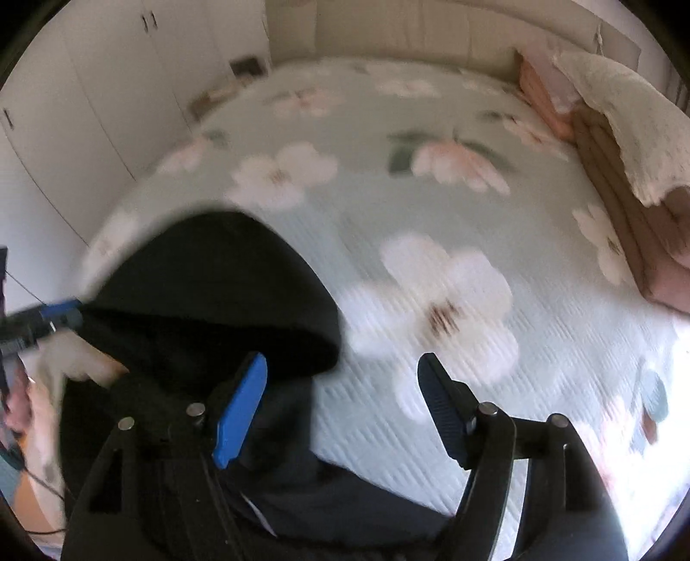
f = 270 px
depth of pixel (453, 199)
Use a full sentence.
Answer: The range from the camera to pixel (453, 199) is 13.8 inches.
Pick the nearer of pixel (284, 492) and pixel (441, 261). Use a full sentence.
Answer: Between pixel (284, 492) and pixel (441, 261), the one that comes first in depth is pixel (284, 492).
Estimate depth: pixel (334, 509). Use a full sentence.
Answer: The photo places pixel (334, 509) at a depth of 6.2 inches.
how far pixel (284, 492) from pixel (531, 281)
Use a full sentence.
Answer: Pixel (284, 492) and pixel (531, 281) are 13.9 inches apart.
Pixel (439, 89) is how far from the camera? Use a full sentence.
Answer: Relative to the camera, pixel (439, 89) sits at a depth of 24.1 inches.
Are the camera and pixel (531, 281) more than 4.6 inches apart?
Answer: Yes.
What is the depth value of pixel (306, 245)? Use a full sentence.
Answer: From where the picture was taken, pixel (306, 245) is about 12.7 inches away.
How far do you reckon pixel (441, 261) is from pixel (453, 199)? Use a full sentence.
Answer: The vector from pixel (441, 261) to pixel (453, 199) has a length of 4.7 inches.
